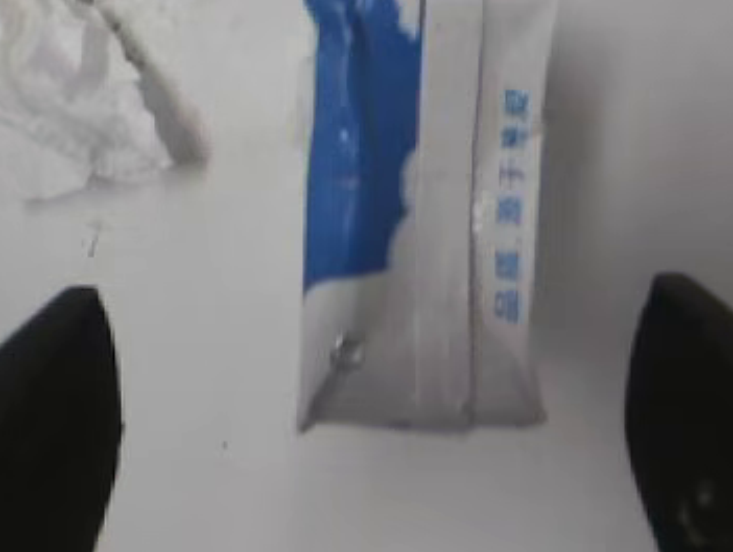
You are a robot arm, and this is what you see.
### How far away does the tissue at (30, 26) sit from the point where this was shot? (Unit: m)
0.220 m

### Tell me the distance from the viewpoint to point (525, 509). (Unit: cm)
26.2 cm

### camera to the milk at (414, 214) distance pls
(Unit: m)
0.143 m

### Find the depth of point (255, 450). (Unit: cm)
26.2 cm

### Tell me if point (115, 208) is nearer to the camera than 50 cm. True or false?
true

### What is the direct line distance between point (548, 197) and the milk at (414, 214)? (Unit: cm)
10.8 cm

